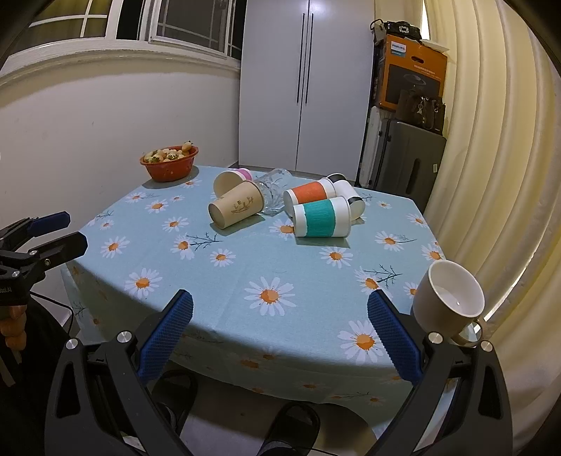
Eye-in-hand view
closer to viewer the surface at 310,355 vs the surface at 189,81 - The surface at 310,355.
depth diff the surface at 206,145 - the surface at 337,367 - 44.2 in.
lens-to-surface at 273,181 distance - 16.7 in.
